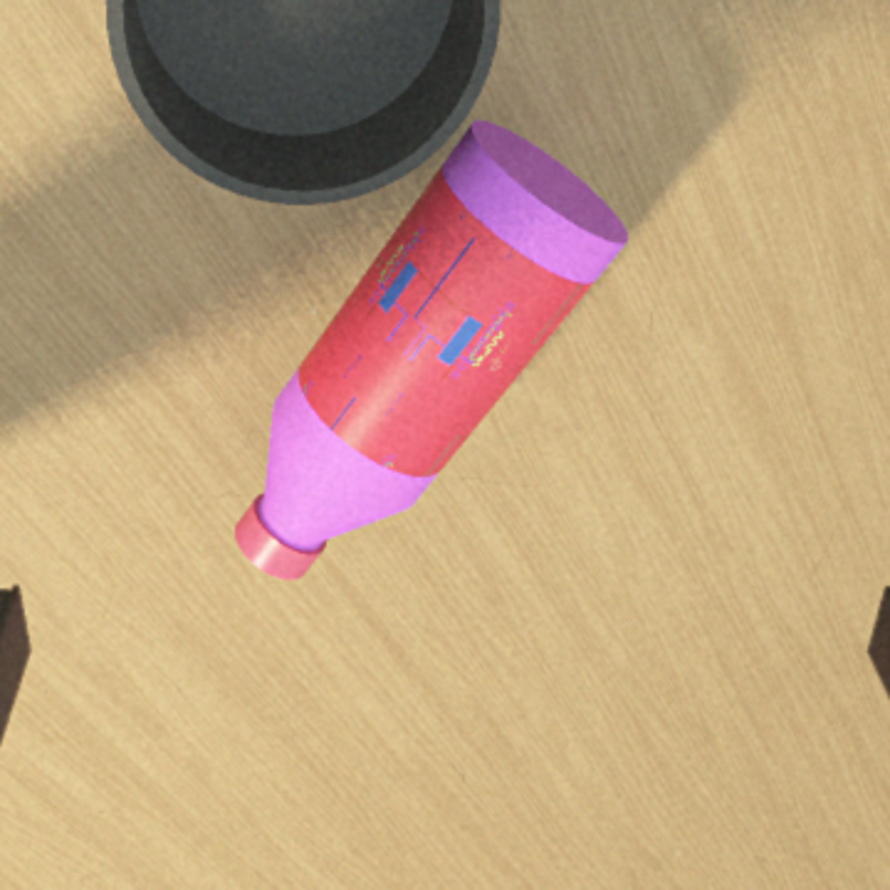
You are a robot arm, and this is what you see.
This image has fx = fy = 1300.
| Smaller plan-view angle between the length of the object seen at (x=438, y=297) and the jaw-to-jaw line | 57° |
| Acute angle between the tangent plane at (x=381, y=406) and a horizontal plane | 25° |
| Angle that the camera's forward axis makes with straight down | 38° |
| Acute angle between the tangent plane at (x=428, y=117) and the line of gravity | 2° |
